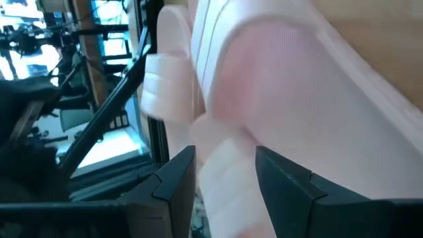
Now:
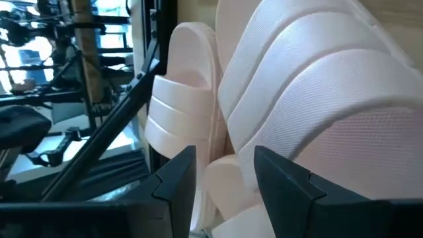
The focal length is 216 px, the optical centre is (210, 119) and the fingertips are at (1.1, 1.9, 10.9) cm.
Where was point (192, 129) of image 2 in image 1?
[178, 94]
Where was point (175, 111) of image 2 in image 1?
[163, 79]
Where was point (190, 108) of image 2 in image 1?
[175, 75]
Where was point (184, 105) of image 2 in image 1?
[170, 73]
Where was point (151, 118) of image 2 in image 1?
[145, 90]
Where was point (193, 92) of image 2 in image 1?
[176, 62]
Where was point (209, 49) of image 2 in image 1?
[185, 24]
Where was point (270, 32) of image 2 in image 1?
[224, 1]
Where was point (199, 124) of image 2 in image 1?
[183, 89]
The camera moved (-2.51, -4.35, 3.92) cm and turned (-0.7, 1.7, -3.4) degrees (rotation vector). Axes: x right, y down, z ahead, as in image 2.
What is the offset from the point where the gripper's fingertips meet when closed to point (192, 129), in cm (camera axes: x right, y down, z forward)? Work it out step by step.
Same point in image 1: (178, 94)
Lens distortion: small
Without the rotation = (178, 94) rotated by (0.7, -1.7, 3.4) degrees = (173, 89)
Parallax in y = 89 − 129 = -40 px
Pixels from centre = 89 − 119 = -30 px
Depth = (focal length × move down − pixels from centre × move ahead) ÷ parallax = (216 × (-4.35) − (-30) × 3.92) ÷ (-40) = (-939.6 − (-117.6)) ÷ (-40) = -822 ÷ (-40) = 20.6 cm
Right of the camera = (x − centre x) × depth ÷ focal length = (192 − 210) × 20.6 ÷ 216 = -1.7 cm
Down from the camera = (y − centre y) × depth ÷ focal length = (129 − 119) × 20.6 ÷ 216 = 1.0 cm
From the fingertips = (right, down, depth) − fingertips = (-1.7, 1.0, 20.6) − (1.1, 1.9, 10.9) = (-2.8, -0.9, 9.7) cm
Between the fingers? no
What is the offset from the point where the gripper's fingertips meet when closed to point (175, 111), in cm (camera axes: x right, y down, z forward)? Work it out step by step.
Same point in image 1: (163, 79)
Lens distortion: small
Without the rotation = (163, 79) rotated by (0.7, -1.7, 3.4) degrees = (159, 73)
Parallax in y = 73 − 111 = -38 px
Pixels from centre = 73 − 119 = -46 px
Depth = (focal length × move down − pixels from centre × move ahead) ÷ parallax = (216 × (-4.35) − (-46) × 3.92) ÷ (-38) = (-939.6 − (-180.32)) ÷ (-38) = -759.28 ÷ (-38) = 20.0 cm
Right of the camera = (x − centre x) × depth ÷ focal length = (175 − 210) × 20.0 ÷ 216 = -3.2 cm
Down from the camera = (y − centre y) × depth ÷ focal length = (111 − 119) × 20.0 ÷ 216 = -0.7 cm
From the fingertips = (right, down, depth) − fingertips = (-3.2, -0.7, 20.0) − (1.1, 1.9, 10.9) = (-4.3, -2.6, 9.1) cm
Between the fingers? no
